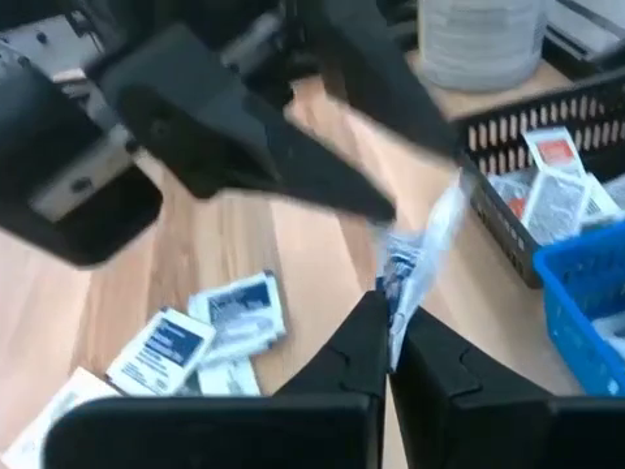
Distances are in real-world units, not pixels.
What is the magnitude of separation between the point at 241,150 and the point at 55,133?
55mm

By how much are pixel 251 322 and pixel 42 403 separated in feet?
0.40

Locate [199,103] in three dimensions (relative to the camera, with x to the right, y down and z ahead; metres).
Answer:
(-0.031, -0.036, 0.119)

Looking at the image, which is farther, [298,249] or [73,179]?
[298,249]

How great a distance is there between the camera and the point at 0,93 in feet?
0.40

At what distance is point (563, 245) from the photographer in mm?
171

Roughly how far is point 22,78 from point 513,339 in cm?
22.3

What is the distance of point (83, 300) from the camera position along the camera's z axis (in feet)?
0.95

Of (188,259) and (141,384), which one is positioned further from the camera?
(188,259)

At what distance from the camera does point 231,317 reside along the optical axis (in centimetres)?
25.2

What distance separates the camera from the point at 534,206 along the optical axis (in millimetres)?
233

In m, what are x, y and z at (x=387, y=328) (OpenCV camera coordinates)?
(0.015, 0.019, 0.083)

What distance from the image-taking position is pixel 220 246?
29.8 cm

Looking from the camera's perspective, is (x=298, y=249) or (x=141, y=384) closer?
(x=141, y=384)

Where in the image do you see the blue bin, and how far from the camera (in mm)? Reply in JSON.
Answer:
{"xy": [606, 306], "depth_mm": 199}

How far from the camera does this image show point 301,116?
390 millimetres

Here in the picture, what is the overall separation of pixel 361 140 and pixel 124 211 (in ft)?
0.76

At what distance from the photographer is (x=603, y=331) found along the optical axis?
0.19 m
